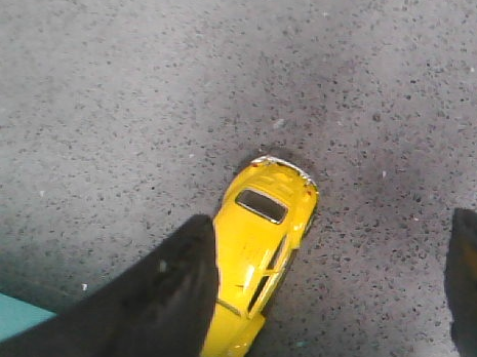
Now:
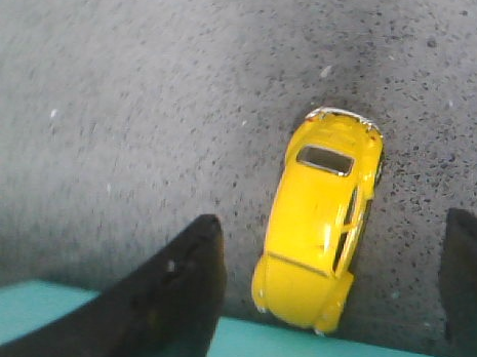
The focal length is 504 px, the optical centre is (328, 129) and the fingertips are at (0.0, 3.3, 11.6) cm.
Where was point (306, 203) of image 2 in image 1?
[236, 242]
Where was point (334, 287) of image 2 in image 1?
[245, 327]
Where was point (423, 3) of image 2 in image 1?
[374, 81]
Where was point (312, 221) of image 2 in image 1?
[238, 260]
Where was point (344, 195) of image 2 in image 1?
[272, 241]
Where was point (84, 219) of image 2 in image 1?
[8, 219]
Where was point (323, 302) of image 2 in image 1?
[231, 339]
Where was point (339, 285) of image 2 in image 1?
[249, 326]
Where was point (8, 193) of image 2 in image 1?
out of view
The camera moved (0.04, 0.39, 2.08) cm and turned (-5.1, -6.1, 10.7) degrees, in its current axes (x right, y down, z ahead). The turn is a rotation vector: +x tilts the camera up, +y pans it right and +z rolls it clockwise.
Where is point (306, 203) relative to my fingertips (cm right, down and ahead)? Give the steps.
In image 1: (236, 242)
Lens distortion: small
With the camera's turn undone = (236, 242) rotated by (5.1, 6.1, -10.7) degrees = (309, 205)
Disparity in x = 309 − 306 = 3 px, too small to triangulate
Depth ≈ 22.3 cm
Right of the camera = (x − centre x) × depth ÷ focal length = (306 − 328) × 22.3 ÷ 504 = -1.0 cm
Down from the camera = (y − centre y) × depth ÷ focal length = (203 − 129) × 22.3 ÷ 504 = 3.3 cm
From the fingertips = (right, down, depth) − fingertips = (-1.0, 3.3, 22.3) − (0.0, 3.3, 11.6) = (-1.0, 0.0, 10.7) cm
Would the fingertips close on that exact spot? no
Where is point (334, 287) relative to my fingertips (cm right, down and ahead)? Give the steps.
In image 1: (245, 327)
Lens distortion: small
With the camera's turn undone = (245, 327) rotated by (5.1, 6.1, -10.7) degrees = (333, 282)
Disparity in y = 282 − 287 = -5 px, too small to triangulate
Depth ≈ 22.9 cm
Right of the camera = (x − centre x) × depth ÷ focal length = (334 − 328) × 22.9 ÷ 504 = 0.3 cm
Down from the camera = (y − centre y) × depth ÷ focal length = (287 − 129) × 22.9 ÷ 504 = 7.2 cm
From the fingertips = (right, down, depth) − fingertips = (0.3, 7.2, 22.9) − (0.0, 3.3, 11.6) = (0.3, 3.9, 11.3) cm
Would the fingertips close on that exact spot? no
